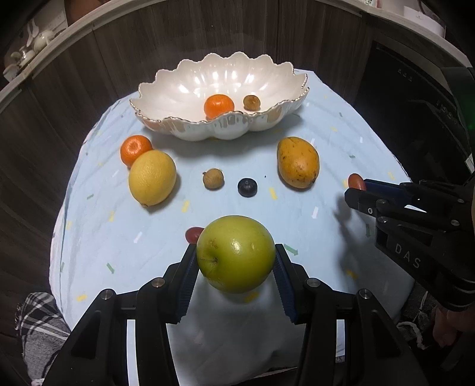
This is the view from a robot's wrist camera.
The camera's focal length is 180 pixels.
Smaller in real life: the green apple or the small brown fruit seen at [213, 178]?
=> the small brown fruit
Camera stays still; the light blue cloth seen at [107, 241] moves. Right or left to be horizontally centred?
=> right
In terms of distance from the camera, is the light blue cloth seen at [107, 241] closer or farther than the green apple?
=> farther
Taking the green apple as the reference, is the tangerine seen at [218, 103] closer or farther from the camera's point of view?
=> farther
